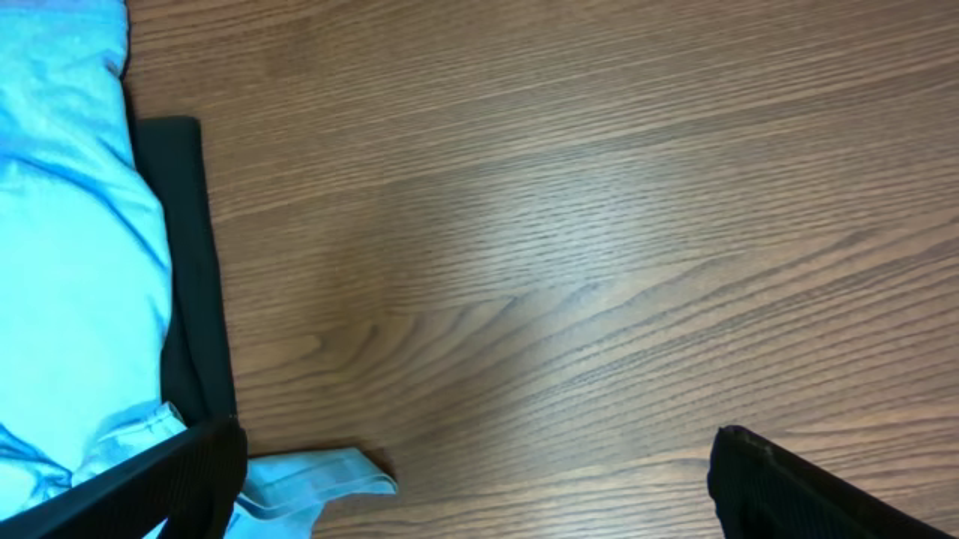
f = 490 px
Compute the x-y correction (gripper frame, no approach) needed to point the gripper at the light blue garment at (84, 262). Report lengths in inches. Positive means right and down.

-9.8, 2.2

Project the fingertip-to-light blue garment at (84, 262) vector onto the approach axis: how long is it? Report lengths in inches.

7.9

